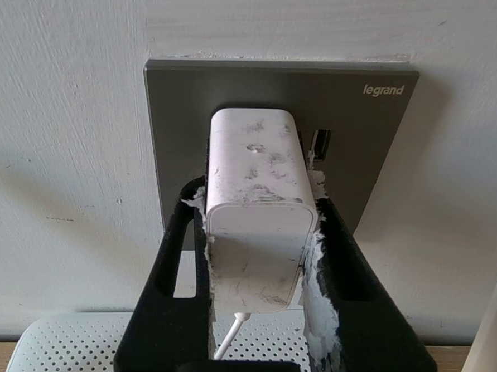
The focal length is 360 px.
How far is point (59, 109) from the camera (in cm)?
13.4
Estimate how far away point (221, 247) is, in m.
0.10
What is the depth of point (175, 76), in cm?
11.4
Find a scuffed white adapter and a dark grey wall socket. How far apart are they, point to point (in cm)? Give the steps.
Scuffed white adapter: pixel (260, 210), depth: about 9.4 cm
Dark grey wall socket: pixel (344, 99), depth: about 12.0 cm
Gap across the image: about 4.8 cm
Depth gap = 12.0 - 9.4 = 2.6 cm
Straight-line distance = sqrt(gap across the image^2 + depth gap^2) = sqrt(4.8^2 + 2.6^2) = 5.5 cm
